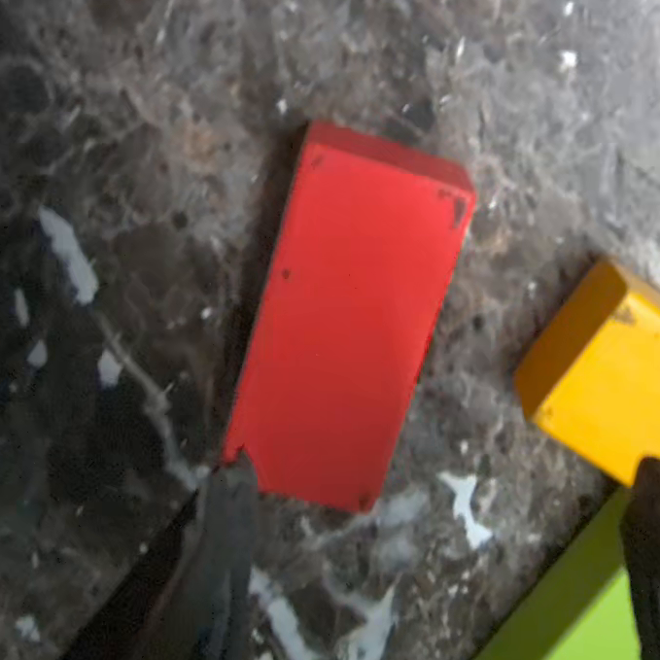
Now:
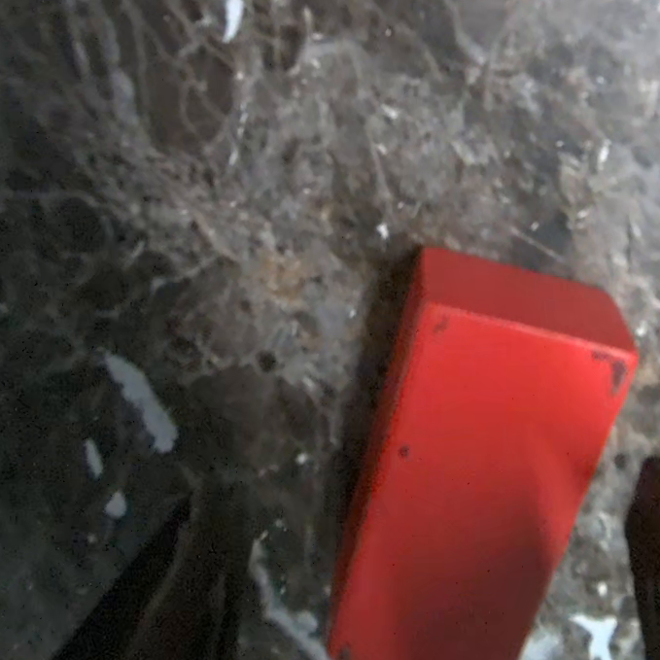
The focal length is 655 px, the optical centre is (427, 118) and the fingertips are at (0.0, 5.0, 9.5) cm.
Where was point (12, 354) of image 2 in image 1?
out of view
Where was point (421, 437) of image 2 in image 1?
[300, 262]
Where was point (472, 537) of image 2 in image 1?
[339, 362]
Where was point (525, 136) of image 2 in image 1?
[398, 31]
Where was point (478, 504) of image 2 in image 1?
[347, 328]
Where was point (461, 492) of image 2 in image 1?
[331, 319]
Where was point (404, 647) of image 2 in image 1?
[277, 466]
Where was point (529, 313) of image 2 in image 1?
[390, 157]
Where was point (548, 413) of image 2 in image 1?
[403, 244]
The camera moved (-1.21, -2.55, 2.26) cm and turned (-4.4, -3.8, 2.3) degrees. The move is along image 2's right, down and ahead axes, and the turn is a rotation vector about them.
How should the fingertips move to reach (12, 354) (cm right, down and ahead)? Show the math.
Same point in image 1: out of view, so can't triangulate
Estimated depth ≈ 10.1 cm
Right of the camera ≈ -6.4 cm
Down from the camera ≈ 3.4 cm
Offset = (right, down, depth) − fingertips = (-6.4, 3.4, 10.1) − (0.0, 5.0, 9.5) = (-6.4, -1.6, 0.6) cm
Between the fingers? no
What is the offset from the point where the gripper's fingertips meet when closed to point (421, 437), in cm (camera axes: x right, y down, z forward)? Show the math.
Same point in image 1: (300, 262)
Lens distortion: small
Without the rotation = (300, 262) rotated by (4.4, 3.8, -2.3) degrees = (351, 213)
Parallax in y = 213 − 437 = -224 px
Pixels from centre = 213 − 118 = 95 px
Depth = (focal length × move down − pixels from centre × move ahead) ÷ parallax = (655 × (-2.55) − 95 × 2.26) ÷ (-224) = (-1670.25 − 214.7) ÷ (-224) = -1884.95 ÷ (-224) = 8.4 cm
Right of the camera ≈ -0.1 cm
Down from the camera ≈ 3.8 cm
Offset = (right, down, depth) − fingertips = (-0.1, 3.8, 8.4) − (0.0, 5.0, 9.5) = (-0.1, -1.2, -1.1) cm
Between the fingers? maybe
